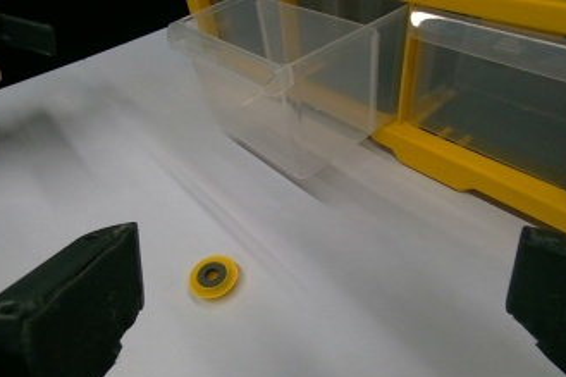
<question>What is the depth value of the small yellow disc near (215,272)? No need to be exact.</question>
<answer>roughly 23 cm</answer>
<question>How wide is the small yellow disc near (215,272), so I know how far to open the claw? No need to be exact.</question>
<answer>roughly 3 cm</answer>
